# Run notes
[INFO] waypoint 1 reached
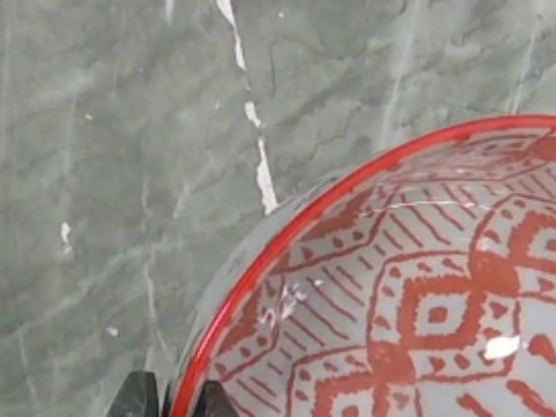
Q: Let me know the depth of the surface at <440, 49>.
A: Around 19 centimetres
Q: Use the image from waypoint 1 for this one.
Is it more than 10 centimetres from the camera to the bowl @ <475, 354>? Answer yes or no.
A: Yes
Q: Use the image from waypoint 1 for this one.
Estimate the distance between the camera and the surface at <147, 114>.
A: Around 18 centimetres
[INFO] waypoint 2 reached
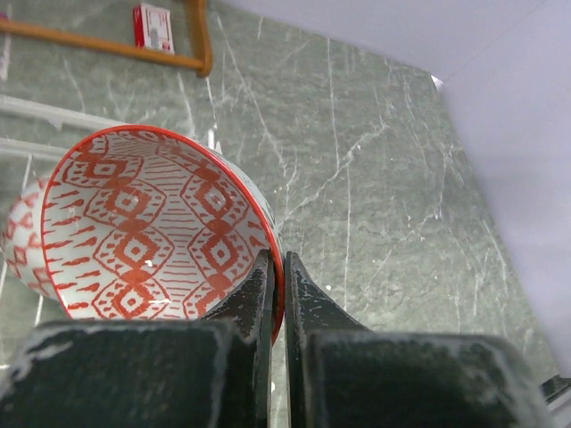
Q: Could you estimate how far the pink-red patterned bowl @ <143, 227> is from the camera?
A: Around 19 centimetres
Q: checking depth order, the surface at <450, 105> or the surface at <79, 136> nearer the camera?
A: The surface at <79, 136>
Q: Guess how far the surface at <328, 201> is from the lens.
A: Around 51 centimetres
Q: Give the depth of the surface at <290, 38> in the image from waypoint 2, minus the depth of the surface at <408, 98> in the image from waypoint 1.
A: 43 centimetres
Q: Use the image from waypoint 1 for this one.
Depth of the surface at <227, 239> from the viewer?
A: Around 19 centimetres
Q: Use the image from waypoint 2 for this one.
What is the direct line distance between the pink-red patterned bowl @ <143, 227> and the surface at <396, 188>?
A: Around 50 centimetres
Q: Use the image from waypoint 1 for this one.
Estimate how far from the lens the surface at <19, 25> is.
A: Around 17 centimetres
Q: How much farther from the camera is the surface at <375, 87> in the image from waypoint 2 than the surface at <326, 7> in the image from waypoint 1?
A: 52 centimetres
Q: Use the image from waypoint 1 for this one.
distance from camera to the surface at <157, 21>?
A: Around 18 centimetres
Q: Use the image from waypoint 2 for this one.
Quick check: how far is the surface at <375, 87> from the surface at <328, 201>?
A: Around 33 centimetres
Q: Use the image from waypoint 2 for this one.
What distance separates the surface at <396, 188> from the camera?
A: Around 61 centimetres
